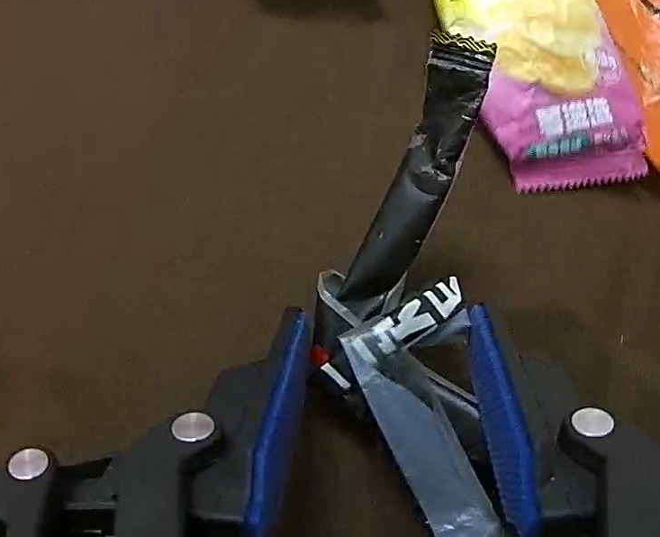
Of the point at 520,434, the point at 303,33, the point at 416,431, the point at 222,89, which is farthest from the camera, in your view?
the point at 303,33

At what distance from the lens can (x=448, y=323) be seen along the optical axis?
0.125 metres

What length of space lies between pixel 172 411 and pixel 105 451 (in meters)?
0.020

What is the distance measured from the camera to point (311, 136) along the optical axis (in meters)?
0.171

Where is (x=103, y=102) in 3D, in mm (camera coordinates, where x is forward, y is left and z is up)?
(160, 73, 50)

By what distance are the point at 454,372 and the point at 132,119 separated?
11.9cm

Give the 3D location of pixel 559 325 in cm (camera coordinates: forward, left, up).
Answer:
(15.9, -6.9, -1.9)

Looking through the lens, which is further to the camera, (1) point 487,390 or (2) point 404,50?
(2) point 404,50

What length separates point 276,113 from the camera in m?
0.172

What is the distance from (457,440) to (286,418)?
4.3 cm

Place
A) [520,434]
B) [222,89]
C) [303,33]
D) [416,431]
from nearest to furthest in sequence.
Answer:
[520,434], [416,431], [222,89], [303,33]

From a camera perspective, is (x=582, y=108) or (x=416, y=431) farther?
(x=582, y=108)

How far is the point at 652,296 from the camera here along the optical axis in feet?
0.562

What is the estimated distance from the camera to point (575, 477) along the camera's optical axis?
0.071 meters

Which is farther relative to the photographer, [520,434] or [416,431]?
[416,431]

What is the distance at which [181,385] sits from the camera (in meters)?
0.129

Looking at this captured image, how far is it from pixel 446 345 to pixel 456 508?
0.047 m

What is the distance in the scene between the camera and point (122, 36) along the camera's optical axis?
17.4 centimetres

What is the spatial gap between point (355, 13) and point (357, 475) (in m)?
0.169

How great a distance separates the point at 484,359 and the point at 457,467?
2.8 cm

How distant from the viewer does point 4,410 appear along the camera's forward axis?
116mm

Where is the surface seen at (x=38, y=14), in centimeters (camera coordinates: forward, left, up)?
(17.0, 11.2, 8.9)

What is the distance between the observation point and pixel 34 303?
129mm
